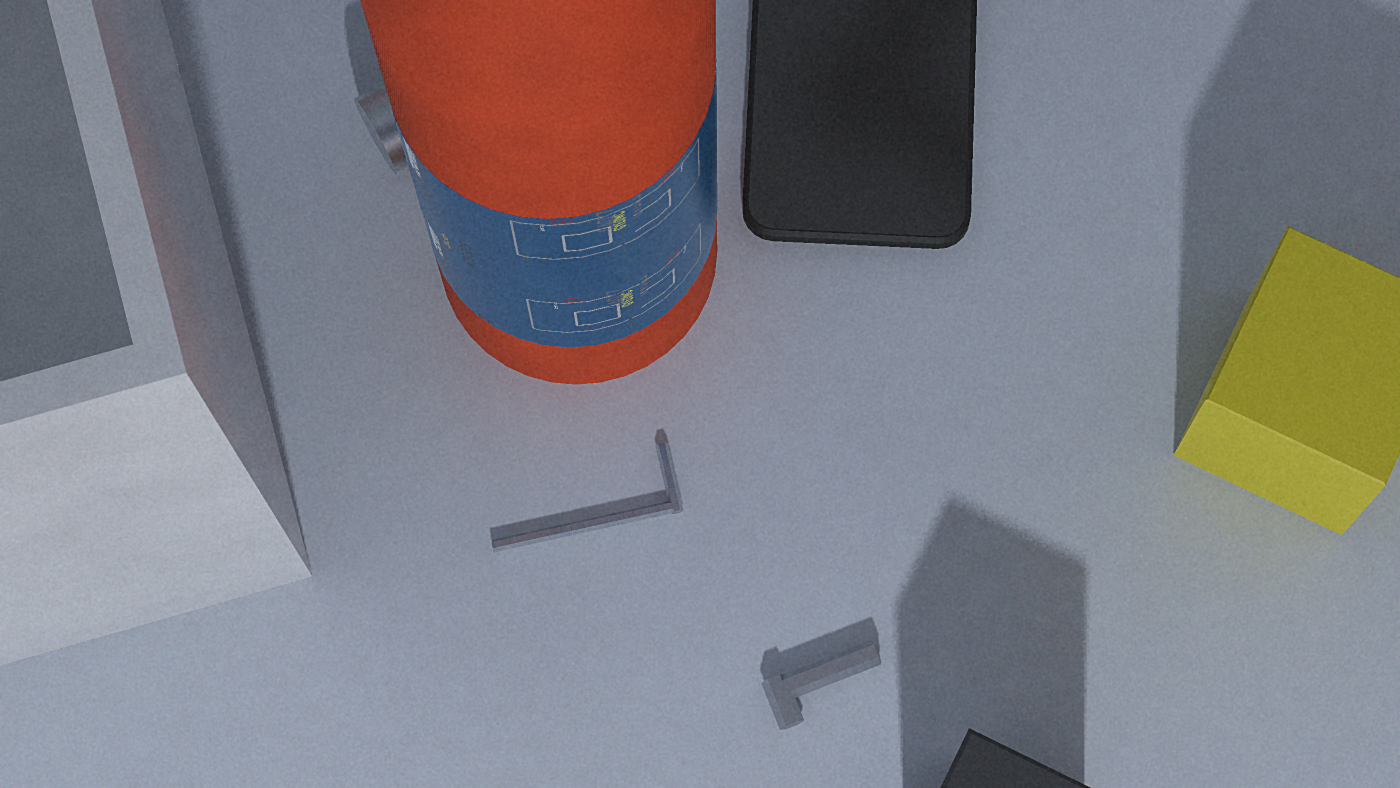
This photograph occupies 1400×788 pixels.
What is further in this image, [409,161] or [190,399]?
[409,161]

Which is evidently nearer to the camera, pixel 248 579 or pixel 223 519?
pixel 223 519

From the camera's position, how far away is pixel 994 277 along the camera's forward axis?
92.6cm

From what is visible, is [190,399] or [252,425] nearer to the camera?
[190,399]

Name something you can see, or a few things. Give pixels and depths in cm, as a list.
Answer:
- hex key [815, 679]: 88.4 cm

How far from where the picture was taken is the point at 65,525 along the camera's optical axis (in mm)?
777

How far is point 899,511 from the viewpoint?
90.5cm

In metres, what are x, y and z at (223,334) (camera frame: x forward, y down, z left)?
(0.827, -0.017, 0.134)

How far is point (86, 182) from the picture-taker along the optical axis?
93.4cm

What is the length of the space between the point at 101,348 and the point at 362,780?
0.160 metres

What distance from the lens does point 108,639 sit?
896mm

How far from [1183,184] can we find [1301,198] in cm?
3.8

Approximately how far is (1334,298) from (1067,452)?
0.100 meters

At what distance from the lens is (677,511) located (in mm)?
903

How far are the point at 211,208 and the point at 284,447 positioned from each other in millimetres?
78

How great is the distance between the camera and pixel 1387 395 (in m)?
0.849

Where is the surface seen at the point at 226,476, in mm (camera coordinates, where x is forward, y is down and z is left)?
(777, 22, 125)

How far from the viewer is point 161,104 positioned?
33.00 inches
